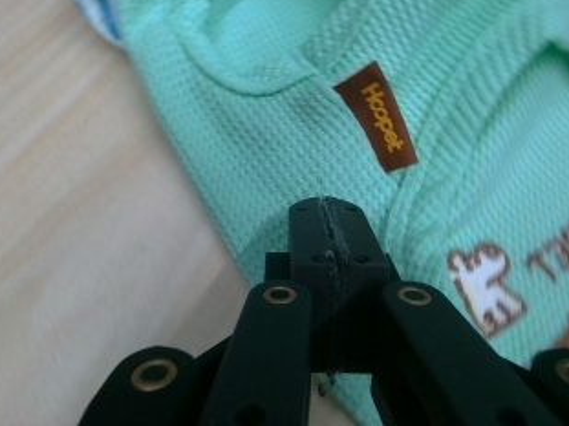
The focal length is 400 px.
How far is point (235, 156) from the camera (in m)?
0.099
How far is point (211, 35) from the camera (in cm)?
11.5
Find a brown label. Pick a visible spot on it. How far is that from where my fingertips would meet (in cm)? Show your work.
Where the fingertips would meet: at (321, 233), depth ≈ 11.4 cm
Brown label: at (363, 90), depth ≈ 10.7 cm
Ahead = object depth - fingertip depth = 10.7 - 11.4 = -0.7 cm
Right of the fingertips ≈ 1.1 cm
Down from the fingertips ≈ -3.9 cm
Straight-line distance = √(ahead² + right² + down²) = √((-0.7)² + 1.1² + (-3.9)²) = 4.1 cm
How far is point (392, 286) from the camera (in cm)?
7.4
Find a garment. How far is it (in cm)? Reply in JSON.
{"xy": [526, 218], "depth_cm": 10.0}
